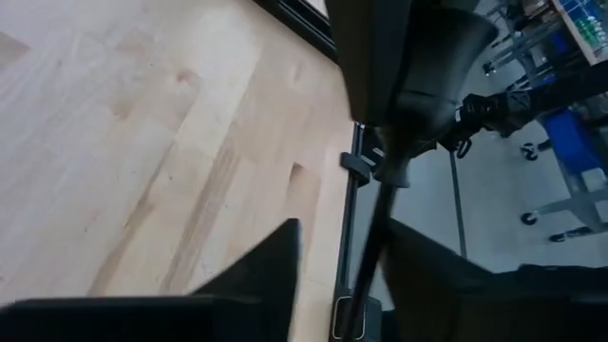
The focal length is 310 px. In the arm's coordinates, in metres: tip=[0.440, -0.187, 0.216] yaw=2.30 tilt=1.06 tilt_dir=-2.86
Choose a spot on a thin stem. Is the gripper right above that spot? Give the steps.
Thin stem: pixel (366, 261)
Going straight down, the gripper lands at: (334, 227)
Offset right in the image ≈ 0.003 m
Offset up in the image ≈ -0.013 m
Image right, in the arm's axes = (cos(yaw), sin(yaw)) = (cos(2.30), sin(2.30)) = (-0.666, 0.746)
Image up, in the arm's axes = (-sin(yaw), cos(yaw)) = (-0.746, -0.666)
Move = offset right * image right + offset up * image up = 0.003 * (-0.666, 0.746) + (-0.013) * (-0.746, -0.666) = (0.008, 0.011) m
Target = tip + move = (0.440, -0.187) + (0.008, 0.011) = (0.448, -0.176) m
Distance to move = sqrt(0.008^2 + 0.011^2) = 0.014 m
Lined up (within 0.02 m)? 0.014 < 0.02, so yes
